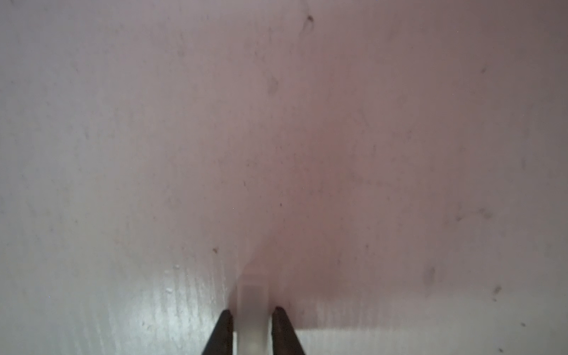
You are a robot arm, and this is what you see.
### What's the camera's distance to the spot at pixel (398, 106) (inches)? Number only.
3.5

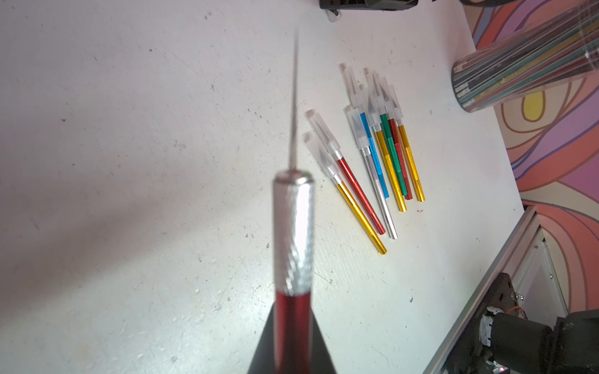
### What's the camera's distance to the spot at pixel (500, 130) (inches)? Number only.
20.1

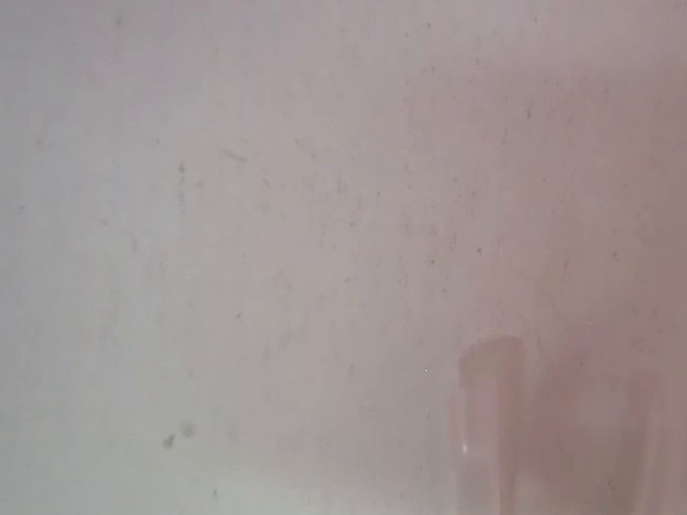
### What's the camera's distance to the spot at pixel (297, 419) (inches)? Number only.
5.4

